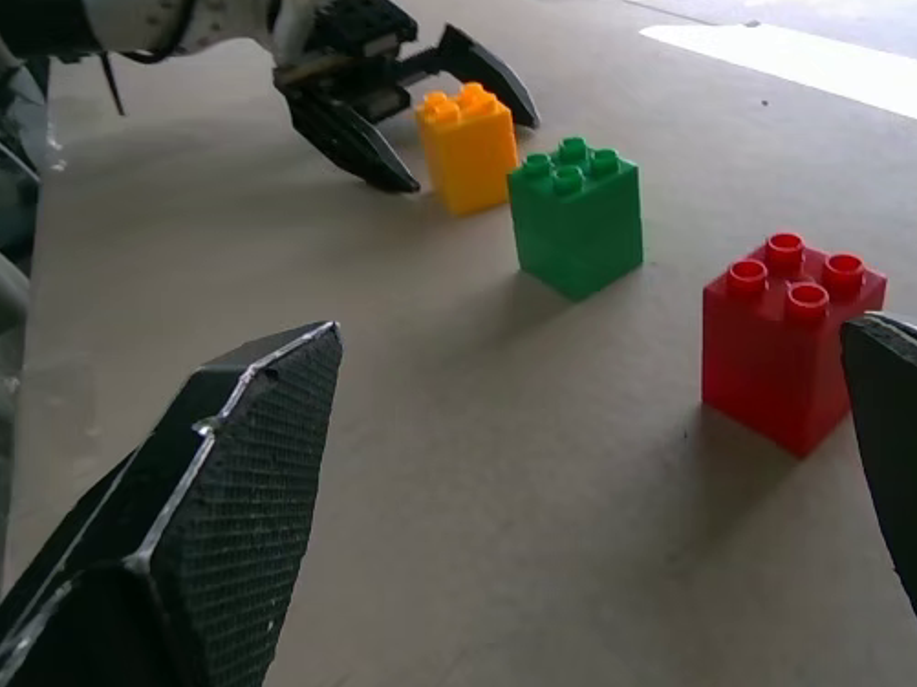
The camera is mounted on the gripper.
**Question:** Give me the width of the yellow-orange cube located at x=467, y=147, please. Answer in m.
**Answer:** 0.035 m

**Question:** Need to know the nearer one: the red cube located at x=795, y=338 or the green cube located at x=577, y=213.
**Answer:** the red cube

